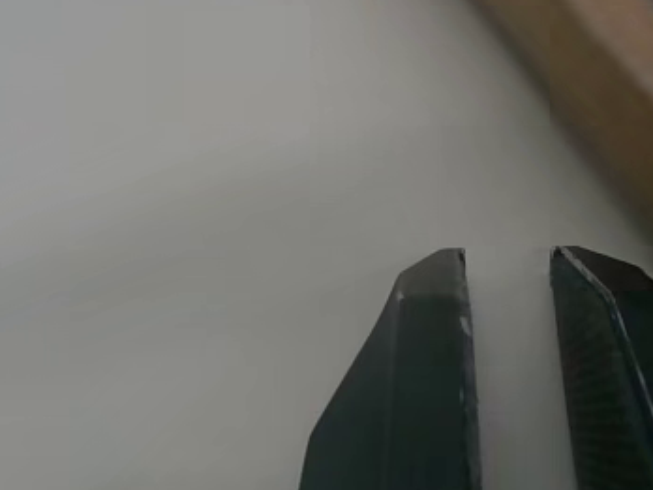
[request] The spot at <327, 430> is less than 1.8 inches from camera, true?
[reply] No.
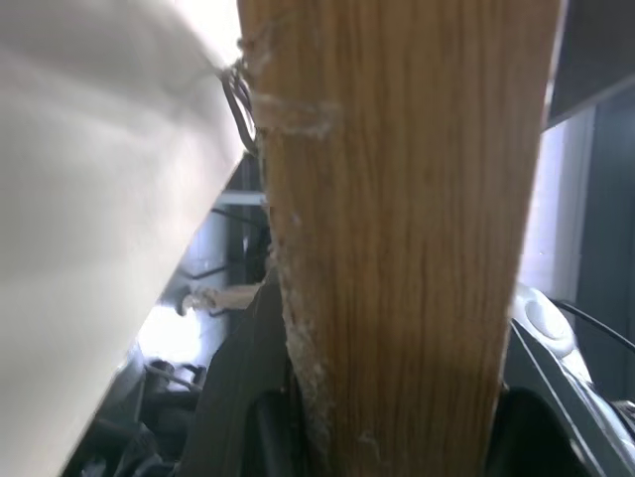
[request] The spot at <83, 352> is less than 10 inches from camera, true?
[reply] Yes.
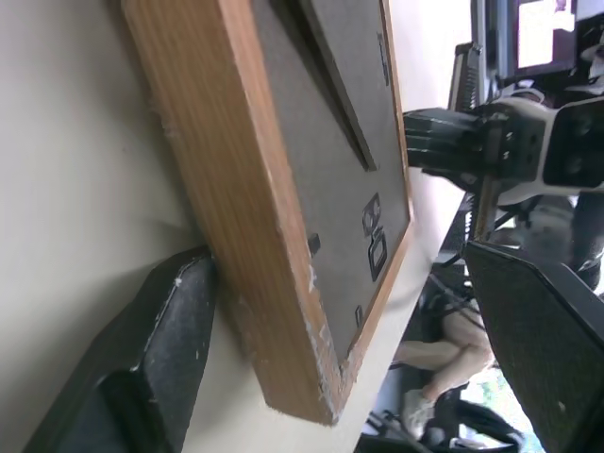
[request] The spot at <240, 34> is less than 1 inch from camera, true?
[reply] No.
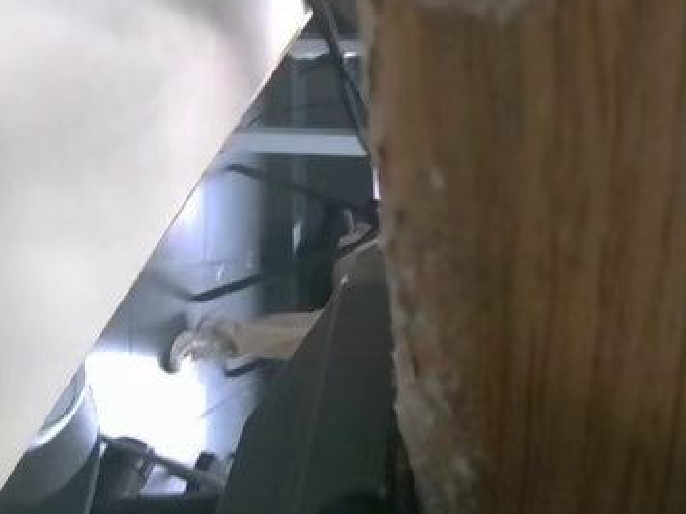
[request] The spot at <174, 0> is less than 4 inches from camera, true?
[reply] No.
